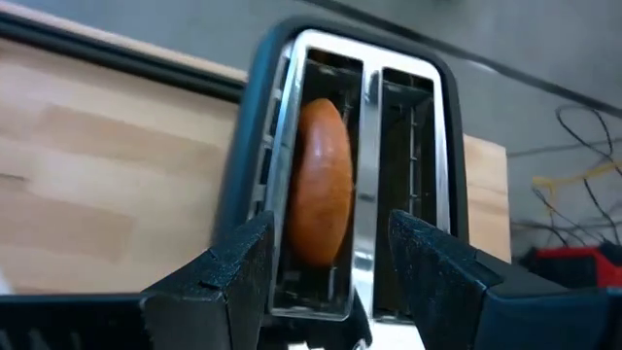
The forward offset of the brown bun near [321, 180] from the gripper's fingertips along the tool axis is 4.4 centimeters.
